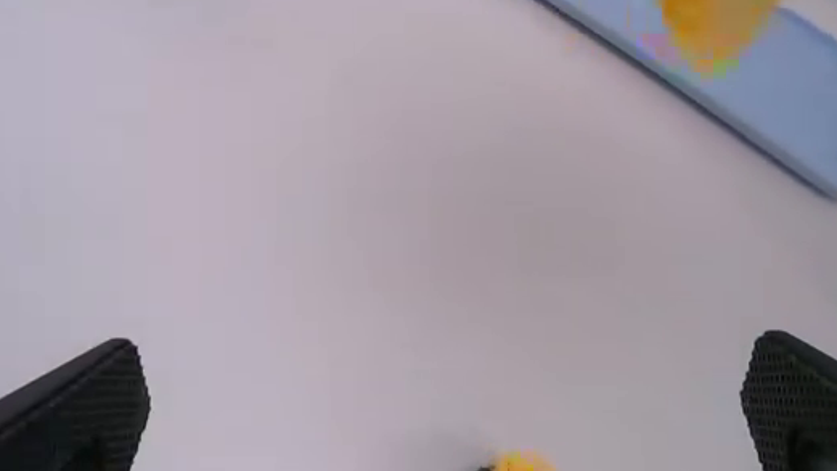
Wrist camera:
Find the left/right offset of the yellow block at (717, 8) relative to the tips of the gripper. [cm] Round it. It comes to 7 cm to the right.
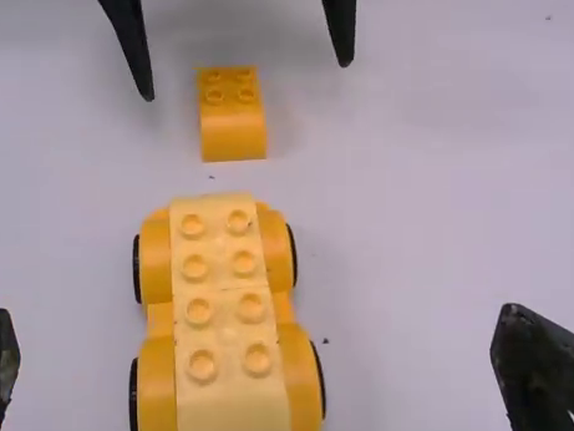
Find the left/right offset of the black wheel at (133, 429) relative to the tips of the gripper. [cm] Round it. It comes to 4 cm to the left.
